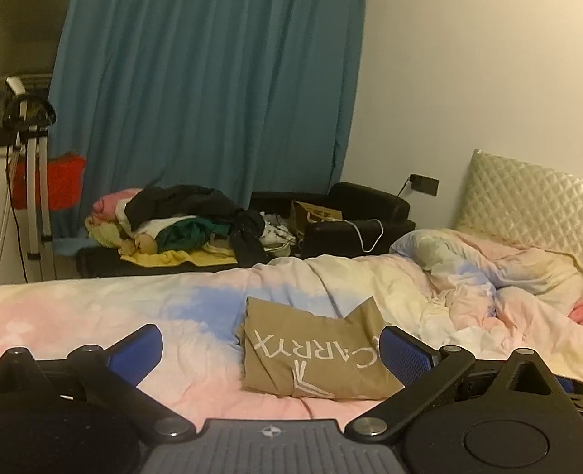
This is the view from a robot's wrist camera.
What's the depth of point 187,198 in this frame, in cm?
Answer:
About 136.4 centimetres.
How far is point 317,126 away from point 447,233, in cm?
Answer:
About 122.8 centimetres.
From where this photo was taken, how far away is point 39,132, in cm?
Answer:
About 95.2 centimetres.
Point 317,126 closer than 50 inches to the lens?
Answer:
No.
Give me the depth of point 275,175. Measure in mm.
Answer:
About 2076 millimetres.
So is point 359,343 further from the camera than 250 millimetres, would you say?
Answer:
Yes.
